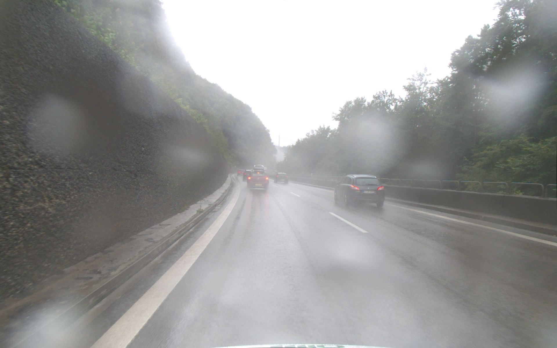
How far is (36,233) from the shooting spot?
581 centimetres

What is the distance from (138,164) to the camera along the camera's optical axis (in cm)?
1170

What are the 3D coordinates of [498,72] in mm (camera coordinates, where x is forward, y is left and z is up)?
(36770, -16903, 7365)

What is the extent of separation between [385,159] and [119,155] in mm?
61567

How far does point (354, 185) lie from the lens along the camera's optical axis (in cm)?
2060

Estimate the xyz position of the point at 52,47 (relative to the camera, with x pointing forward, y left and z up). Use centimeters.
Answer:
(781, 384, 197)

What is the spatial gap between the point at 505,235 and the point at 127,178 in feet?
30.7

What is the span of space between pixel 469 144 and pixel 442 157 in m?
3.13

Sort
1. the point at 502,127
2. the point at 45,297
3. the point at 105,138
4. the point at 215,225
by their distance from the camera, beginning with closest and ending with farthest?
1. the point at 45,297
2. the point at 105,138
3. the point at 215,225
4. the point at 502,127

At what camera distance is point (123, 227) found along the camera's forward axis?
9.13 meters

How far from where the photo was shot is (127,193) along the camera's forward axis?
10.1m

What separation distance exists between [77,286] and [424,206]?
18.3m

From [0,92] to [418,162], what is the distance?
2112 inches

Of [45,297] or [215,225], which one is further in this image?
[215,225]

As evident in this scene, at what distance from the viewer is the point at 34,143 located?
6.38 m

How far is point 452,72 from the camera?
173 feet

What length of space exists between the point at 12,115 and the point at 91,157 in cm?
257

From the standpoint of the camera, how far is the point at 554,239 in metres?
11.3

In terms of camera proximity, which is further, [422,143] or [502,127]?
[422,143]

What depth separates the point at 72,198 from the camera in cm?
728

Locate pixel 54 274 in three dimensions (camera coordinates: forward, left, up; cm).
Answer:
(596, 291, -125)

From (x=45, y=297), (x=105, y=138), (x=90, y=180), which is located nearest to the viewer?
(x=45, y=297)

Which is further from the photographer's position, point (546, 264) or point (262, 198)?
point (262, 198)
